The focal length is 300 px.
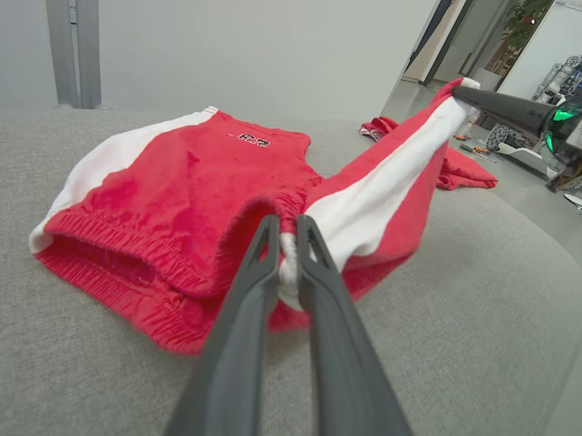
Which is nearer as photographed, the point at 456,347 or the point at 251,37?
the point at 456,347

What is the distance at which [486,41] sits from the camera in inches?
149.72

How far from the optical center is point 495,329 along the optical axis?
26.5cm

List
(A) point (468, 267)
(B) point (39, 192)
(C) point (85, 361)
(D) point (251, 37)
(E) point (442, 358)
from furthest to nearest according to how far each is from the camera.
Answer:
(D) point (251, 37) > (A) point (468, 267) > (E) point (442, 358) > (B) point (39, 192) > (C) point (85, 361)

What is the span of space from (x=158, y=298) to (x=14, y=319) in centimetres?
6.8

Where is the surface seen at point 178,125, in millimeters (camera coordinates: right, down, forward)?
(-119, -99, 307)

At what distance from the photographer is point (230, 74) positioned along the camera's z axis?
704 mm

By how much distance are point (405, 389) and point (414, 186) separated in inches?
5.03

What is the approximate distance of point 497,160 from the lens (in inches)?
89.69

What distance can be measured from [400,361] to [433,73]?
4.791 metres

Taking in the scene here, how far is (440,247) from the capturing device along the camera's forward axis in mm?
321

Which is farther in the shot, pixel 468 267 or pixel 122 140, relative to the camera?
pixel 468 267

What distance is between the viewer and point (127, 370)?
14.0 centimetres

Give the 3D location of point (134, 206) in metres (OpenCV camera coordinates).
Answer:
(-0.103, -0.008, 0.190)

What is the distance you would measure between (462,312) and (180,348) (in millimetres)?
234

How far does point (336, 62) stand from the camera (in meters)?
0.866

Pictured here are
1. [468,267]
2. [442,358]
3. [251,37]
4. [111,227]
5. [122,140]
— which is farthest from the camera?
[251,37]

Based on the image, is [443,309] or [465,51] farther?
[465,51]

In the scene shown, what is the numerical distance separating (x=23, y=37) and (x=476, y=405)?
2.488ft

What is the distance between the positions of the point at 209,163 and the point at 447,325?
0.246m

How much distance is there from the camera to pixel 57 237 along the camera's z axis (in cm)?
17.1

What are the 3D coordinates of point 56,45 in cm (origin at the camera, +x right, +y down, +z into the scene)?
(-41.3, -30.6, 48.1)

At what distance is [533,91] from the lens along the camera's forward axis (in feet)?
10.652
